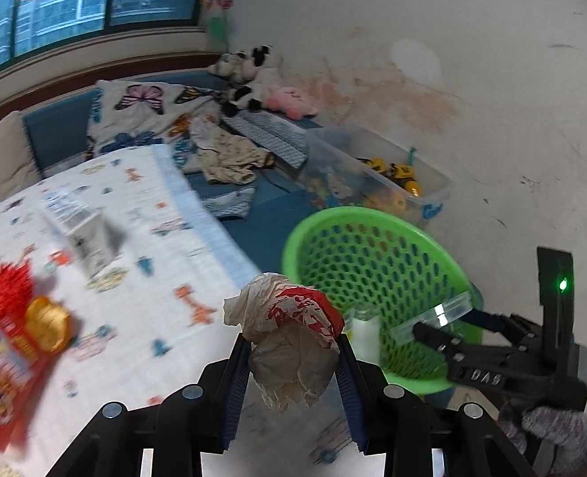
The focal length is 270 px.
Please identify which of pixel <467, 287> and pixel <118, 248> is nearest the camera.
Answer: pixel <118, 248>
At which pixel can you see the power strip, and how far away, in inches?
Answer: power strip not visible
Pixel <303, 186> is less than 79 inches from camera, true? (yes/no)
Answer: yes
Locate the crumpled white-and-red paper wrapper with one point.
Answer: <291, 339>
